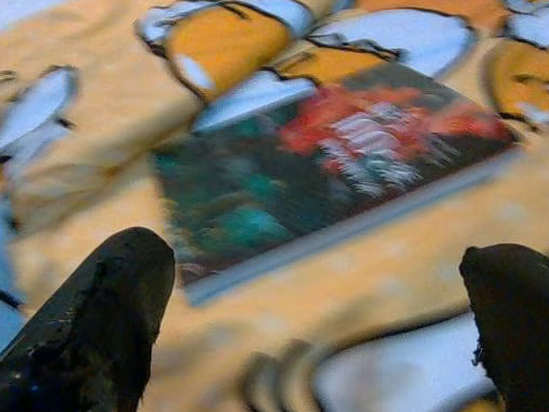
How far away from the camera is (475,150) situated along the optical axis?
0.242 meters

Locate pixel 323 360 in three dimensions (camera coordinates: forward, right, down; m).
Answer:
(0.186, 0.021, 0.066)

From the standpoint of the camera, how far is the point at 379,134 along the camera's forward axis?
0.272 metres

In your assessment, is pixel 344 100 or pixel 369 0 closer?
pixel 344 100

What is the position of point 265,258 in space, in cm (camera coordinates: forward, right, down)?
(22.3, -0.4, 2.7)

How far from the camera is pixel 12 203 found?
288 mm

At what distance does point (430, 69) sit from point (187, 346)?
25.7cm

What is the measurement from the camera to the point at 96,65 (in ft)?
1.299

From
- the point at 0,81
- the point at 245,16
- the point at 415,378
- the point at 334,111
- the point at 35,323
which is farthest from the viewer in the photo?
the point at 0,81

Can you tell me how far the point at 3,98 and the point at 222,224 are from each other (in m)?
0.312

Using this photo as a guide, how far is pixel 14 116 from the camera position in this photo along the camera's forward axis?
1.298 feet

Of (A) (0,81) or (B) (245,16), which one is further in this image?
(A) (0,81)

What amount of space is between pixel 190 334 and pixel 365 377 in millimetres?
86

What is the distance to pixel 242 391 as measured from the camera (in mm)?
191

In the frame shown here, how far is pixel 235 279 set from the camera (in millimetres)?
220

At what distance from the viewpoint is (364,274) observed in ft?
0.682

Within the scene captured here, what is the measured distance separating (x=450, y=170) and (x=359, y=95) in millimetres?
103

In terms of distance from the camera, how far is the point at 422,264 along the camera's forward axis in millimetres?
204

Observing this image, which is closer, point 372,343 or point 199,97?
point 372,343

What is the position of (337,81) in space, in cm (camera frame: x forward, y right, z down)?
(33.4, 4.8, -9.4)

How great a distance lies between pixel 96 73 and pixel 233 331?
0.285 meters

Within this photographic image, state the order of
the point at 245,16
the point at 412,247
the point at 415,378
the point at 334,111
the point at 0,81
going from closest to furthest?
the point at 415,378, the point at 412,247, the point at 334,111, the point at 245,16, the point at 0,81

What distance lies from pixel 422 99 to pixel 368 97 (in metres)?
0.038
